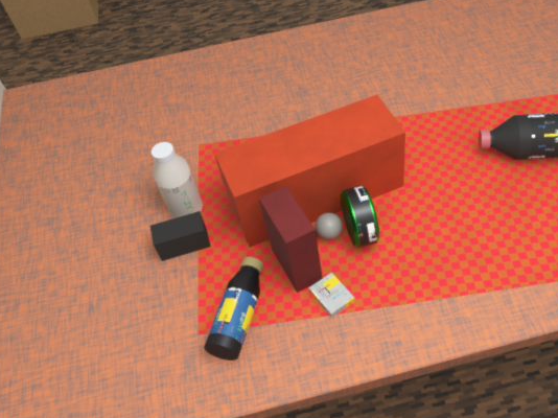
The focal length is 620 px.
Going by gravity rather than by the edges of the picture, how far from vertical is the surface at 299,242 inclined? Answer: approx. 1°
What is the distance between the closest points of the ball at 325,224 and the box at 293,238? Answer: approx. 25 mm
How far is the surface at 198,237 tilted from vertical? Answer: approx. 1°
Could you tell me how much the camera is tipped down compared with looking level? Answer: approx. 52°
